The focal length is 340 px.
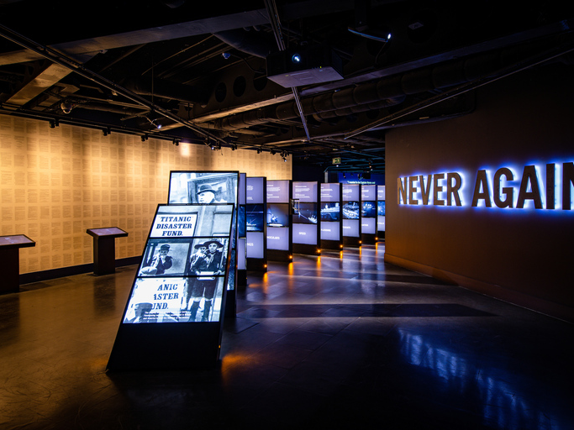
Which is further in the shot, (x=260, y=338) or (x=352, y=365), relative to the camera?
(x=260, y=338)

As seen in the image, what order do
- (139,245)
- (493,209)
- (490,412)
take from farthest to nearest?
(139,245) > (493,209) > (490,412)

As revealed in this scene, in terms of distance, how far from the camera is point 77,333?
16.5 ft

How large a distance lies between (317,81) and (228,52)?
7.62 ft

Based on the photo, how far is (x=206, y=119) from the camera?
341 inches

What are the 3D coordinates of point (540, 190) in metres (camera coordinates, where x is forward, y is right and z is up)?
(5.74, 4.35, 0.43)

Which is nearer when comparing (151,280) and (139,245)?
(151,280)

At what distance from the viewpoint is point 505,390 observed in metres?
3.38

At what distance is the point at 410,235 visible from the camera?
9453mm

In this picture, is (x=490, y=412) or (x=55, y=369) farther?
(x=55, y=369)

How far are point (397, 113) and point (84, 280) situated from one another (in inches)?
328

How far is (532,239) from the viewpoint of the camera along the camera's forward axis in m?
5.92

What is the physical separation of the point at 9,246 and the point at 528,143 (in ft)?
34.1

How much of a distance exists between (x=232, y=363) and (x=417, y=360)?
86.1 inches

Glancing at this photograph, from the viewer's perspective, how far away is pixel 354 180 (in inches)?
985

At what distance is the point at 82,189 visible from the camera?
9.25 m

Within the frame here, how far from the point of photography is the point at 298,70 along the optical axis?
406 cm

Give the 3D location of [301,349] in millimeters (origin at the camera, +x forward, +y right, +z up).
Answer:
(4364, 183, -1730)

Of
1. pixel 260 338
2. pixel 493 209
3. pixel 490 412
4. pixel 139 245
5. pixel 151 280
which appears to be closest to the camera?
pixel 490 412

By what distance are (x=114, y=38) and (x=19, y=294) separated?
19.8ft

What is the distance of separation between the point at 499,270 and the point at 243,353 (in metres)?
5.34

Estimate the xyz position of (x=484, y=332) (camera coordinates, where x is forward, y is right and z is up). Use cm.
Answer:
(492, 289, -172)

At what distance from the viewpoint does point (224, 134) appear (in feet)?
38.1
